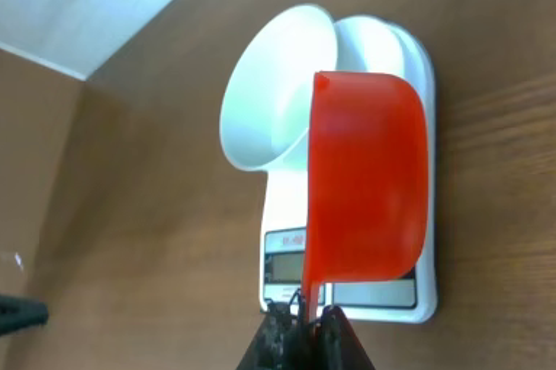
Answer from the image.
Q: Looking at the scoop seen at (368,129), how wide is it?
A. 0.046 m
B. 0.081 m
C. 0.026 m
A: C
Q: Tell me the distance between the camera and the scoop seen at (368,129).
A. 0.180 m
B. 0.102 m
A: B
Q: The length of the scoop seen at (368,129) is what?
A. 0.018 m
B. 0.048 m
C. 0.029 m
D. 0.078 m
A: B
